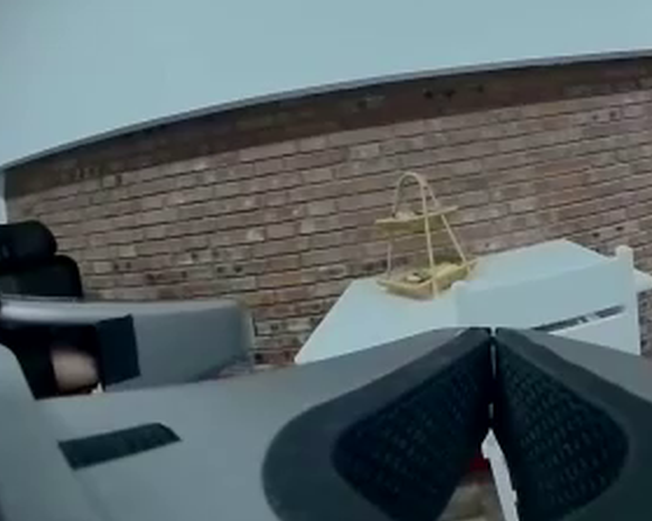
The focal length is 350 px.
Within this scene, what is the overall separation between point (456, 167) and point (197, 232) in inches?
41.23

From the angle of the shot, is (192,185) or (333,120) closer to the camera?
(333,120)

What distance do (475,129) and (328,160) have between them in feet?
1.827

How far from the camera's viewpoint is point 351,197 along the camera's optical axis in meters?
1.315

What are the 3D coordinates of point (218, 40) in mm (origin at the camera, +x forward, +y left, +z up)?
(1210, 448, 745)

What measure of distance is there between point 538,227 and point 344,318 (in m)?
0.770

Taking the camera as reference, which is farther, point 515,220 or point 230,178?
point 230,178

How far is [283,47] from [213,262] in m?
0.852

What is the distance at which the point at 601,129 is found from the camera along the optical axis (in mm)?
986

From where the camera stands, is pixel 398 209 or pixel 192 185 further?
pixel 192 185

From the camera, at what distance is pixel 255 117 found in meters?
1.363

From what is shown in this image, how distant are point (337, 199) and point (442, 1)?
811mm

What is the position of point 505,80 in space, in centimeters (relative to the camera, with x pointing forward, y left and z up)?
(106.2, -62.0, 65.3)

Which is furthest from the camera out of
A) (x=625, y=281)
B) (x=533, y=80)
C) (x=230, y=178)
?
(x=230, y=178)

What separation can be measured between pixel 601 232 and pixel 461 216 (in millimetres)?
570

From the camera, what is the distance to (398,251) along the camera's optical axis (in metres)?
1.307

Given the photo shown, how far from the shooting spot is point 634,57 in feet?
2.844

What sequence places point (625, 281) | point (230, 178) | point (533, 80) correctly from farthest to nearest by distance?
point (230, 178), point (533, 80), point (625, 281)

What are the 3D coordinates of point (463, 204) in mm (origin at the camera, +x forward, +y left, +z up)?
(1205, -481, 190)

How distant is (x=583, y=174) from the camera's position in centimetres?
104.8

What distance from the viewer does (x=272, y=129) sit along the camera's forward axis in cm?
135.3

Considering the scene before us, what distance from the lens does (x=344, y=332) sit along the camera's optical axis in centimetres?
89.9

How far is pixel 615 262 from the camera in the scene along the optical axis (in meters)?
0.535
